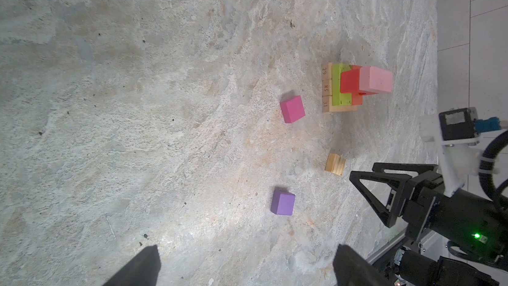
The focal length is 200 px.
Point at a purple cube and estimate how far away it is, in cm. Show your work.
Pixel: (283, 199)
Edges: (280, 214), (285, 192)
Apparent size = √((285 - 280)² + (214 - 192)²) = 23 px
Physical size ≈ 3.1 cm
Distance = focal length × physical size / apparent size = 200 × 3.1 / 23 = 27.0 cm
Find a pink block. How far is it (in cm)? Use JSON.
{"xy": [293, 108], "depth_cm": 29.5}
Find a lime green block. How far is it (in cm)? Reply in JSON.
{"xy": [342, 98], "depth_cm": 32.6}
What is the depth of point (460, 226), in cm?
22.4
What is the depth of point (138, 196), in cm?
21.6
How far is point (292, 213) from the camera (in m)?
0.304
